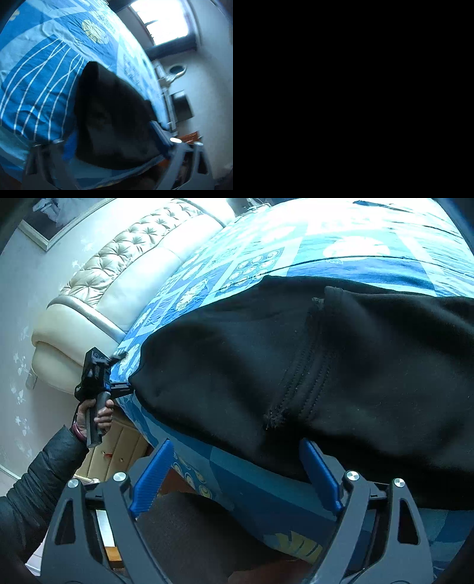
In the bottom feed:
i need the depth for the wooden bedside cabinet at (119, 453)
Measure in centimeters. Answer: It's 85 cm away.
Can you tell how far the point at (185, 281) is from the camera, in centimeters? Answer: Somewhere near 65 cm.
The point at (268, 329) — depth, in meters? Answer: I'd say 0.18 m.
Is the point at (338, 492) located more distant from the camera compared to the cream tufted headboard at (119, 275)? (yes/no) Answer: No.
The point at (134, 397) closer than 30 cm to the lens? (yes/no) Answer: No.
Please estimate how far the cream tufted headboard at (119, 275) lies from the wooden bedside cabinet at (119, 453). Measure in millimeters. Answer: Close to 1054 mm.
